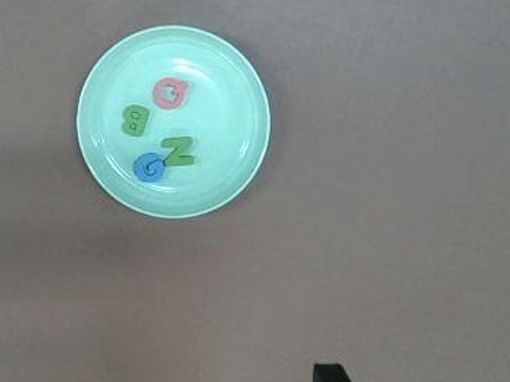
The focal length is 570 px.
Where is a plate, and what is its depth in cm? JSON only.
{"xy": [174, 113], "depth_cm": 60.3}
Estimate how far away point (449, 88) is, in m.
0.592
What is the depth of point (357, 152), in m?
0.607
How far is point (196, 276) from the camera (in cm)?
63.8
